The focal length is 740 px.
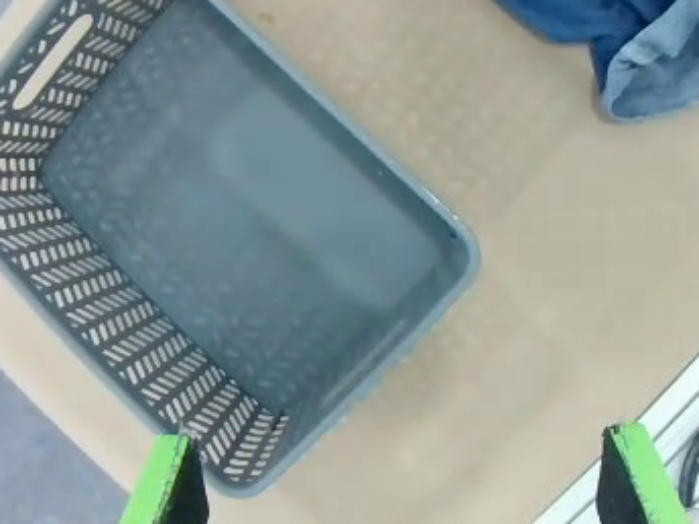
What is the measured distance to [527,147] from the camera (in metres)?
0.509

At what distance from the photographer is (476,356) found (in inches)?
21.06

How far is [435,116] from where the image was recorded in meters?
0.514

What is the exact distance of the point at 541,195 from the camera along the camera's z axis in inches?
20.16

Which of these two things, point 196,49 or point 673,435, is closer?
point 196,49

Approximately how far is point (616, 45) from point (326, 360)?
1.017 ft

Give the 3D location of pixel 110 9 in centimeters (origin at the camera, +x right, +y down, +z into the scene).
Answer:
(-16.5, -17.0, 46.4)

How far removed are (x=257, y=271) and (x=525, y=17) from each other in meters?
0.268

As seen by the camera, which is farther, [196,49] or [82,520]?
[82,520]

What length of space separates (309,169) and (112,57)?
0.174 meters

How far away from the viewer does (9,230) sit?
0.473 metres

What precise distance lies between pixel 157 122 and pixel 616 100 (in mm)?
337

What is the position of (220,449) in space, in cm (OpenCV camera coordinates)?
(-8.6, 12.6, 47.6)

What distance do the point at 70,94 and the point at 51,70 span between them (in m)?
0.038

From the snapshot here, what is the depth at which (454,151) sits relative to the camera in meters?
0.516

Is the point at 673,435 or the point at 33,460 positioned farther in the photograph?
the point at 33,460

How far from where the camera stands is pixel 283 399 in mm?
554

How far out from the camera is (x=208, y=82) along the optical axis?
52.7cm

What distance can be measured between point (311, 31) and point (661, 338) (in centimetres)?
34.6

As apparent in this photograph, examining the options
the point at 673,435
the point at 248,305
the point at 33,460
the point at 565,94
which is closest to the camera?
the point at 565,94

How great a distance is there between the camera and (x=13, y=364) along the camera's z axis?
589 millimetres

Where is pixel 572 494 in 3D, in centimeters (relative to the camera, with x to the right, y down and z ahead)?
(21.9, 23.5, 68.5)

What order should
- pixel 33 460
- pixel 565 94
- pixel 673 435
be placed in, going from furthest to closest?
pixel 33 460 > pixel 673 435 > pixel 565 94
